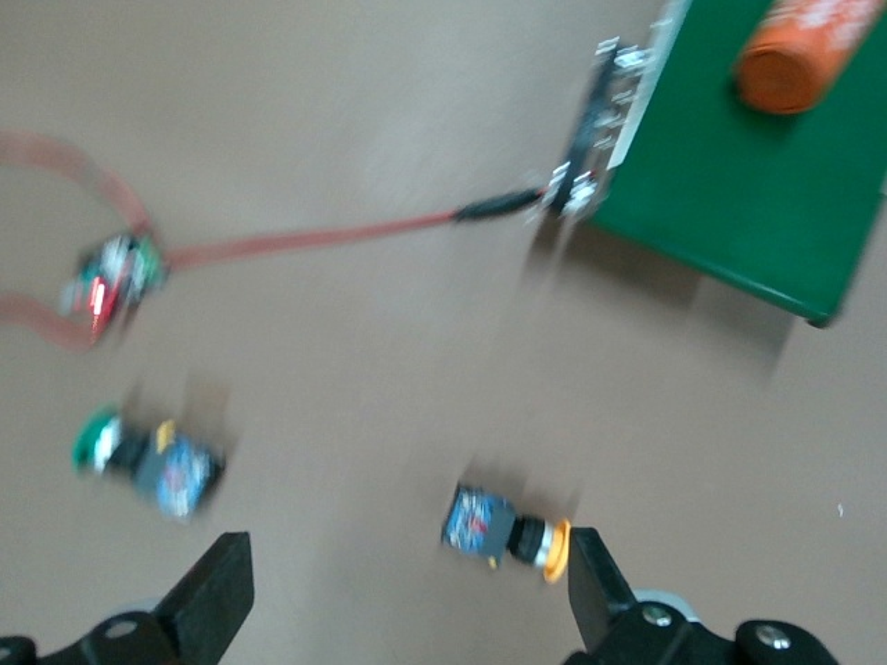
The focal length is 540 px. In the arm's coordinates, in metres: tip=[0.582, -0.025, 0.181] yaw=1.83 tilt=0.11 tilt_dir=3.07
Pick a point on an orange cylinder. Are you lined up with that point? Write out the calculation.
Orange cylinder: at (805, 40)
Spot straight below the gripper: (423, 437)
Gap right in the image ≈ 0.197 m
Gap up in the image ≈ 0.212 m
Image right, in the arm's axes = (cos(yaw), sin(yaw)) = (cos(1.83), sin(1.83)) = (-0.256, 0.967)
Image up, in the arm's axes = (-sin(yaw), cos(yaw)) = (-0.967, -0.256)
Move = gap right × image right + gap up × image up = 0.197 × (-0.256, 0.967) + 0.212 × (-0.967, -0.256) = (-0.255, 0.136) m
Goal = tip + move = (0.582, -0.025) + (-0.255, 0.136) = (0.327, 0.111) m
Length of the move = √((-0.255)² + 0.136²) = 0.289 m
Lined up (within 0.02 m)? 0.289 ≥ 0.02, so no
